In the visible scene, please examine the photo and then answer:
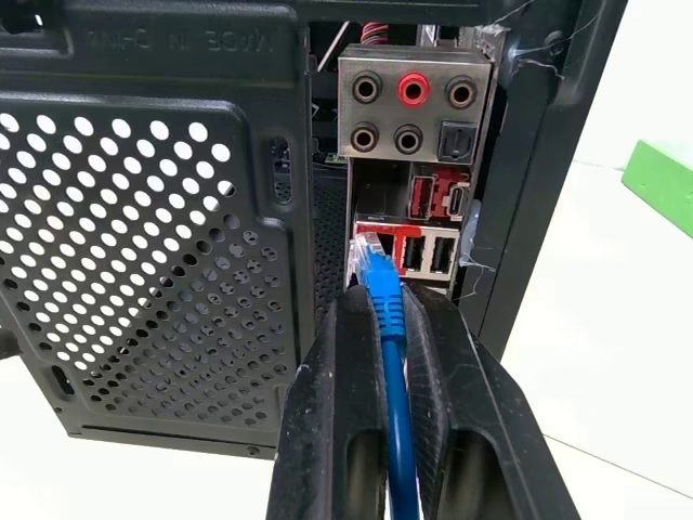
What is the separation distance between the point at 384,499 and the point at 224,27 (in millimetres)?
99

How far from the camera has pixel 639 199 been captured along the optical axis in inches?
17.55

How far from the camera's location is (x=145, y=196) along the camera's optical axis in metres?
0.125

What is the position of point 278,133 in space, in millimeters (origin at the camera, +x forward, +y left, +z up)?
(112, 16, 33)

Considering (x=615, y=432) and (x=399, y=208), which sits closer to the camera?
(x=399, y=208)

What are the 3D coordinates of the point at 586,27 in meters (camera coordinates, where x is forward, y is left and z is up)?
(0.091, -0.053, 0.050)

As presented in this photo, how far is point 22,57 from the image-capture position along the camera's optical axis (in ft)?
0.341

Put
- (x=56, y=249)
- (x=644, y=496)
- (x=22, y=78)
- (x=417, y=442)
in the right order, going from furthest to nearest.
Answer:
(x=644, y=496), (x=56, y=249), (x=22, y=78), (x=417, y=442)

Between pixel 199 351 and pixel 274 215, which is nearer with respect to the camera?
pixel 274 215

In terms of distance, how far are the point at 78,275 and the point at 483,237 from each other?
0.133 meters

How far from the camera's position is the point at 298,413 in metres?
0.063

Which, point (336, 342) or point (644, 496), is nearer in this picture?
point (336, 342)

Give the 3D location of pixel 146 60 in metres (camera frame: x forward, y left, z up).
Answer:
(0.102, 0.047, 0.048)

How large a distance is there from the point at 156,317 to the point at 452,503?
125mm

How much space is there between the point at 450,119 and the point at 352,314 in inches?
2.40

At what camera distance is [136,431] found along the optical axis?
20.0 cm

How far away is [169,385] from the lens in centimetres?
17.5

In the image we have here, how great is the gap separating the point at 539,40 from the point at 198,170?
9.0 cm

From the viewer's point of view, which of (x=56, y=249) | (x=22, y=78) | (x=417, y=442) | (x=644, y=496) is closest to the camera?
(x=417, y=442)

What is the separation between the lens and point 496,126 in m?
0.112

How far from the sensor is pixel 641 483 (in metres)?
0.197

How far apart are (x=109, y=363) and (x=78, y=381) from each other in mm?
22

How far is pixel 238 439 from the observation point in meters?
0.196
